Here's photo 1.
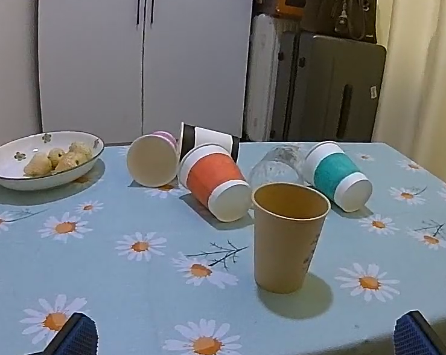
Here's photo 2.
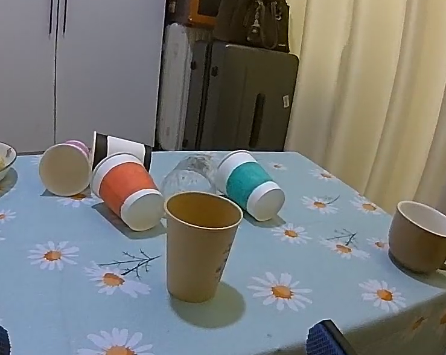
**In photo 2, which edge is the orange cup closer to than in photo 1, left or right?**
left

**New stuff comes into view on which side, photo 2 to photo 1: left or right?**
left

